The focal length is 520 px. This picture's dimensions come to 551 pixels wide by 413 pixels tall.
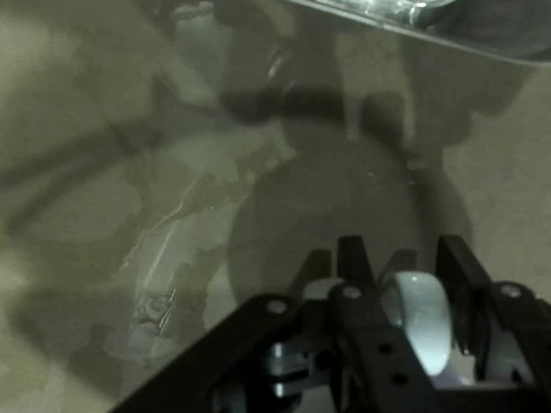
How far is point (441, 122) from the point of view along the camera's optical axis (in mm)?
177

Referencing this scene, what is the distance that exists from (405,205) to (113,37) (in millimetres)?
113

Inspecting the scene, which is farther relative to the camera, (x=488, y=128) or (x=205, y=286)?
(x=205, y=286)

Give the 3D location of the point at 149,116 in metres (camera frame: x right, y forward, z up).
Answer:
(-0.042, 0.179, 0.030)

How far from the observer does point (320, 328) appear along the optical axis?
120 mm

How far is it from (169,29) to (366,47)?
0.063 meters

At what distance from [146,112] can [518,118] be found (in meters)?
0.127

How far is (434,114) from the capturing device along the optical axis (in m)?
0.176

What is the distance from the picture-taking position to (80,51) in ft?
0.563

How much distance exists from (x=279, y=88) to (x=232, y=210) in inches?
1.85

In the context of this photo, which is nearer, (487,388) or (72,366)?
(487,388)

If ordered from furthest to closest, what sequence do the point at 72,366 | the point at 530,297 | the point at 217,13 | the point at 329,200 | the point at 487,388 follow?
the point at 72,366, the point at 329,200, the point at 217,13, the point at 530,297, the point at 487,388

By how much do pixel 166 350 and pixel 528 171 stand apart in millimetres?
156

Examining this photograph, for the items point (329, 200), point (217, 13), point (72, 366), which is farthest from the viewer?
point (72, 366)

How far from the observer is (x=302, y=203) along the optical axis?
18.9 centimetres

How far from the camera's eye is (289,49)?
0.558 feet

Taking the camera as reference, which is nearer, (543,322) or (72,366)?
(543,322)

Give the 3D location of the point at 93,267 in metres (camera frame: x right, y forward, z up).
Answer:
(-0.068, 0.199, -0.023)

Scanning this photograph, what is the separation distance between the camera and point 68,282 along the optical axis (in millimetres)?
202

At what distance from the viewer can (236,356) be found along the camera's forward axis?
10.1 cm

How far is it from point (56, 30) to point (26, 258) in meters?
0.083

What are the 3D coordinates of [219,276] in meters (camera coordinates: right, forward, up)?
(-0.021, 0.200, -0.027)

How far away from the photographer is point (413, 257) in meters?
0.195
